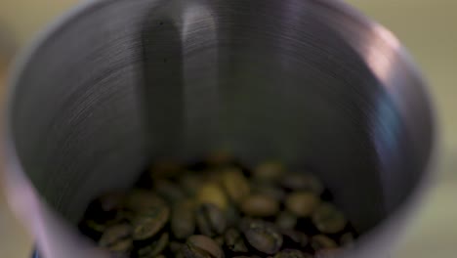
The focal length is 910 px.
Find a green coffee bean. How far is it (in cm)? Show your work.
Pixel: (262, 236)
Edge pixels: (241, 222), (280, 247)
Apparent size = sqrt((280 - 241)**2 + (247 - 222)**2) = 46 px
Physical size ~ 1.1 cm
Depth = focal length * physical size / apparent size = 910 * 1.1 / 46 = 21.8 cm
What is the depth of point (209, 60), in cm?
21.7
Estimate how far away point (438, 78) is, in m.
0.260
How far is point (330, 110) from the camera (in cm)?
21.3
